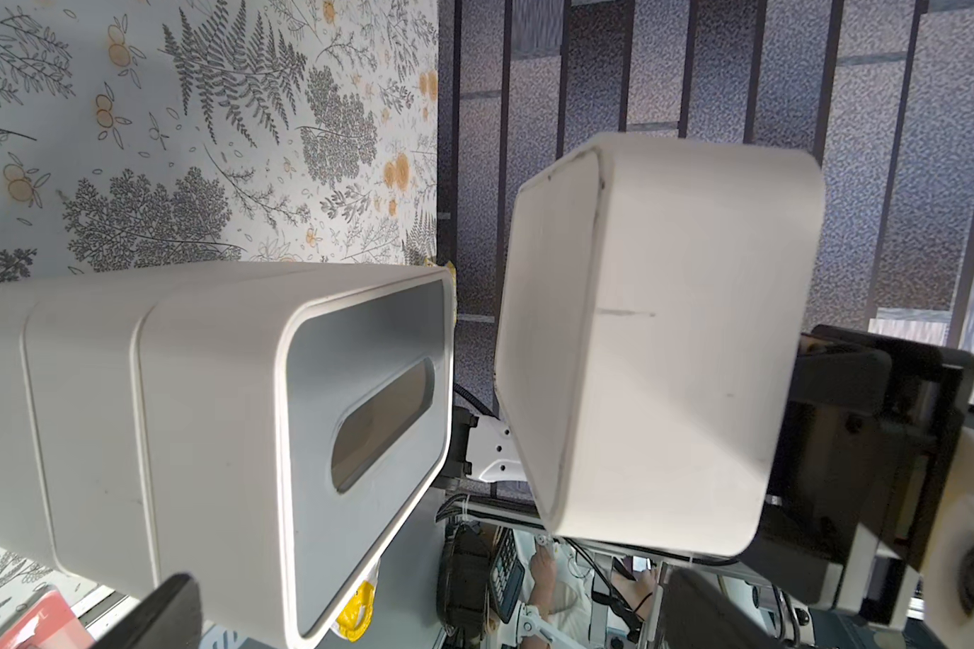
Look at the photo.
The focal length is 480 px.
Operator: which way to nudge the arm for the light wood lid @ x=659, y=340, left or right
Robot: My answer: right.
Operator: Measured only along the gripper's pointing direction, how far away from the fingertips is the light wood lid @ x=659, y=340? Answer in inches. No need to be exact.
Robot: 2 inches along the approach axis.
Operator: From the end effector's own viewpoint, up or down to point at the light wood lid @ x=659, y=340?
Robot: Direction: up.
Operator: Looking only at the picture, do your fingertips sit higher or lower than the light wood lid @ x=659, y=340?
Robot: The fingertips are lower in the picture.
